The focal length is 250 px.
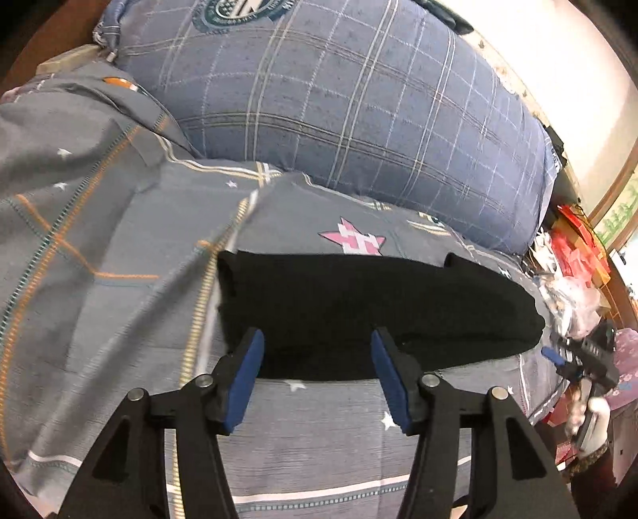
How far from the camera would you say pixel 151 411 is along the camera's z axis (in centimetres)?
6.0

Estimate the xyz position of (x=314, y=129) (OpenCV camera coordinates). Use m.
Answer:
(-0.005, -0.223, 0.353)

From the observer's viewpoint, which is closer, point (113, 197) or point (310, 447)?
point (310, 447)

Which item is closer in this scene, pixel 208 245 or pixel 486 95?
pixel 208 245

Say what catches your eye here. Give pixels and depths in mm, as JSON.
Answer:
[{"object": "grey star-printed bedsheet", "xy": [119, 248], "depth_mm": 186}]

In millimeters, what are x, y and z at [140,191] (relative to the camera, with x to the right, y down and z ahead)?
(-217, -94, 232)

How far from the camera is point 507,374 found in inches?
10.90

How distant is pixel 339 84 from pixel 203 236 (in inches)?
12.41

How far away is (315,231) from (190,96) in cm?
29.1

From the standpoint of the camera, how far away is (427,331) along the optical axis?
0.237m

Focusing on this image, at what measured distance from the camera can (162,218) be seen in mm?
227

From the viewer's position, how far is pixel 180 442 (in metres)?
0.047

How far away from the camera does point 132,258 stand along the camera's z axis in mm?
187

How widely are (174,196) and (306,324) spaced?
0.722 feet

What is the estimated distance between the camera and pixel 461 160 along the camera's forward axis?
43.4cm

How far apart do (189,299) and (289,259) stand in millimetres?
98

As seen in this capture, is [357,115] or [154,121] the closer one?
[154,121]

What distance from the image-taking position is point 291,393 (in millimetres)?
170
